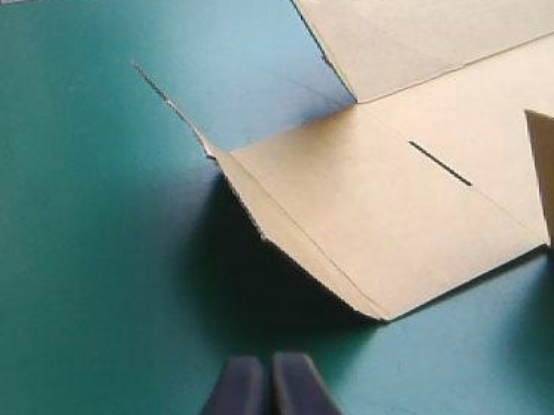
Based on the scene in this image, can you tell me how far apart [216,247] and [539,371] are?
0.583 ft

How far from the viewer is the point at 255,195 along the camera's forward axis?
0.412 m

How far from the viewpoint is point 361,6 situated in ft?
1.783

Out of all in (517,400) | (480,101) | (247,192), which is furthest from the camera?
(480,101)

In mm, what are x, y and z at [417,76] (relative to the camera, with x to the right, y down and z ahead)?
(102, -95, 539)

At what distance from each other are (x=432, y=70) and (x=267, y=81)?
0.122 metres

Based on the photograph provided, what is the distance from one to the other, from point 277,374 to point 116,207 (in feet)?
1.172

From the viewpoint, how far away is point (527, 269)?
37.8cm

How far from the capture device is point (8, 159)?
19.71 inches

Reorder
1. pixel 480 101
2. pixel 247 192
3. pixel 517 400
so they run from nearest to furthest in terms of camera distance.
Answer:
pixel 517 400, pixel 247 192, pixel 480 101

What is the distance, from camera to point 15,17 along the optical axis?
0.700 metres

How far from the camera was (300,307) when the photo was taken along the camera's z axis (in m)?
0.369

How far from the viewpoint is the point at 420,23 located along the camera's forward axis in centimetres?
55.3

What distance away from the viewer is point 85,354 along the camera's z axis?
1.163 feet

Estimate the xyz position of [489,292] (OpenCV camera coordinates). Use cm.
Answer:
(10.5, 4.2, 36.7)

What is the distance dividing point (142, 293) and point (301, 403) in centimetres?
29.8

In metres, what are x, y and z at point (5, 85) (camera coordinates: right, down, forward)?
(-0.218, -0.098, 0.590)

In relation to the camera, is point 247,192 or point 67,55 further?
point 67,55

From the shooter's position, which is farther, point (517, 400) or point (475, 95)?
point (475, 95)

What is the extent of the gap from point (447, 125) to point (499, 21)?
0.440 feet

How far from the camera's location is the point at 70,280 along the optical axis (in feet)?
1.310

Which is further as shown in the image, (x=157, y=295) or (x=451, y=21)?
(x=451, y=21)

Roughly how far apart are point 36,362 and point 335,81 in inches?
12.08
